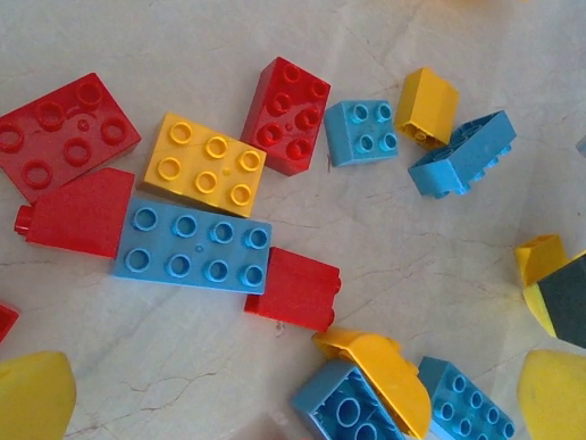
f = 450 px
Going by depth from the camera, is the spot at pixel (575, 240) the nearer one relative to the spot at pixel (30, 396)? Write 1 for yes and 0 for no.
0

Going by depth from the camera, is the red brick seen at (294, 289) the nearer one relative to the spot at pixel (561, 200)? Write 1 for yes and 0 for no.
1

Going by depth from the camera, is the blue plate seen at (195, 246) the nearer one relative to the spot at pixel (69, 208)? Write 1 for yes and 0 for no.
0

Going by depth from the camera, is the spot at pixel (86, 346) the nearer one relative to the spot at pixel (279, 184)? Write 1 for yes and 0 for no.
1

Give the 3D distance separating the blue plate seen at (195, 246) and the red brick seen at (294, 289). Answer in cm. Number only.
5.1

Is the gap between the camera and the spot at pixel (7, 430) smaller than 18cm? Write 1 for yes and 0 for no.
1

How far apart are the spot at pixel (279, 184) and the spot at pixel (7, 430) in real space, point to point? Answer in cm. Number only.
16.6

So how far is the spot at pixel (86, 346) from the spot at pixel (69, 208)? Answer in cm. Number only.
6.1

